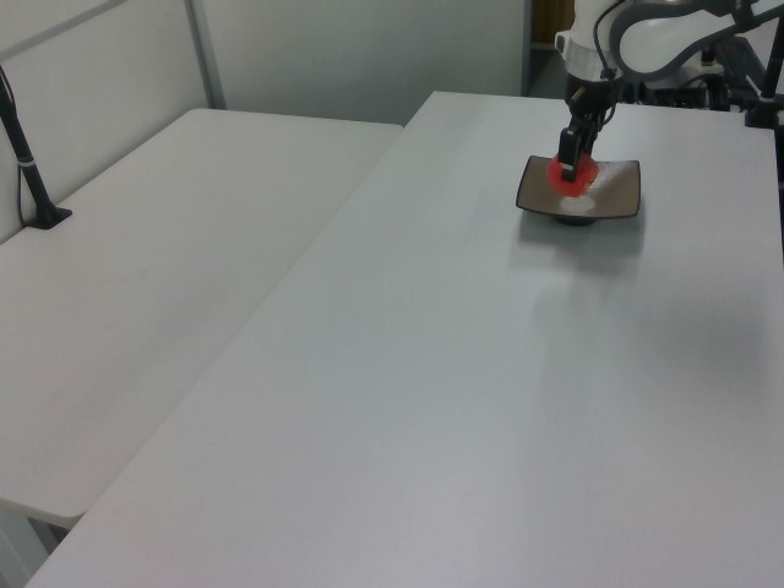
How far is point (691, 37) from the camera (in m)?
0.902
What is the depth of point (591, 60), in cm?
105.9
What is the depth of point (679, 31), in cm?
90.2
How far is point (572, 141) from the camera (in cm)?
112.6
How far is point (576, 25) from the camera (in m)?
1.055
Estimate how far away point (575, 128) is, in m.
1.131
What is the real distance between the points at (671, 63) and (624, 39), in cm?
6.6
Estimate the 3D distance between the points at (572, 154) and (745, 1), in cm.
33.6
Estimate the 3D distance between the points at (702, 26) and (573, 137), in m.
0.264
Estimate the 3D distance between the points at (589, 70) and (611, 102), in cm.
7.9
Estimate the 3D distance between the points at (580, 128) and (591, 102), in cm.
4.3
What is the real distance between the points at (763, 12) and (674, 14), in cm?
9.7
